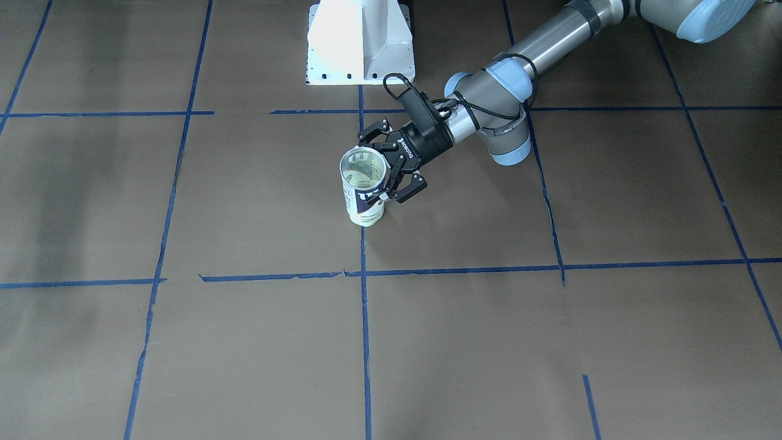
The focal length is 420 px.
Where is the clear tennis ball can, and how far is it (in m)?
(361, 167), 0.752 m
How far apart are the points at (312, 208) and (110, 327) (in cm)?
42.9
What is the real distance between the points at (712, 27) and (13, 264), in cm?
132.5
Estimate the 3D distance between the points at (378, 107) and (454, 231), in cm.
35.8
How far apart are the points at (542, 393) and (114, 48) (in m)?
1.23
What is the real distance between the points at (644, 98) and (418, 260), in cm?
72.9
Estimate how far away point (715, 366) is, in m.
0.79
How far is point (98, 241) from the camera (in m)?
0.84
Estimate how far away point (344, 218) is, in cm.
87.8
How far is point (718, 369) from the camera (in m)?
0.79
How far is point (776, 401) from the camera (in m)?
0.77
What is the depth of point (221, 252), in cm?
84.0
